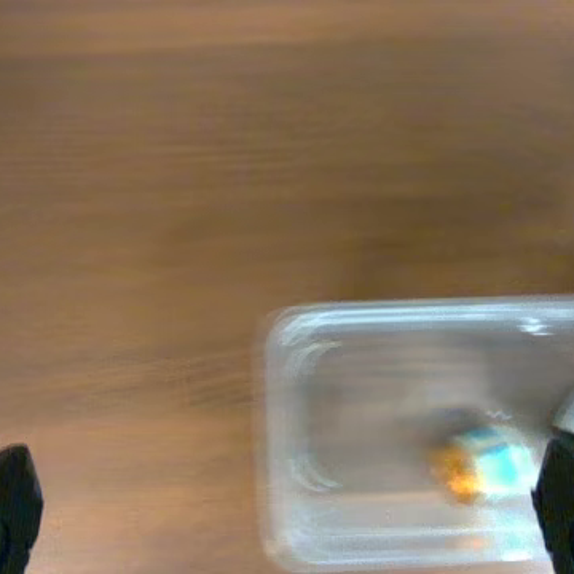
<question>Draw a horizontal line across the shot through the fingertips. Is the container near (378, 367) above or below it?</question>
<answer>above</answer>
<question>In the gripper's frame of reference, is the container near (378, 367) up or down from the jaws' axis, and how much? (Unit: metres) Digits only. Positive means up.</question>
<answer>-0.142</answer>
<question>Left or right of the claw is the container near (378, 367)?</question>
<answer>right</answer>
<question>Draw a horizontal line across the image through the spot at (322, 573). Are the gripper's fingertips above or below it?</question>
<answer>above</answer>
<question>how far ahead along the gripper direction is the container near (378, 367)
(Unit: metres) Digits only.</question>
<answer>0.238</answer>
